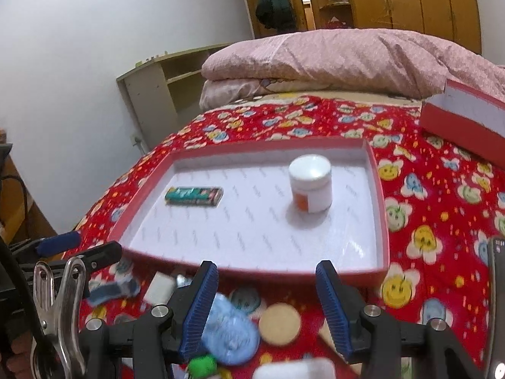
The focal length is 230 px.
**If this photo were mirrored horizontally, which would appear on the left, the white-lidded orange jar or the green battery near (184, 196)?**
The white-lidded orange jar

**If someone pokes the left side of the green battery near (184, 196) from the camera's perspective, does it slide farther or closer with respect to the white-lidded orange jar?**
Closer

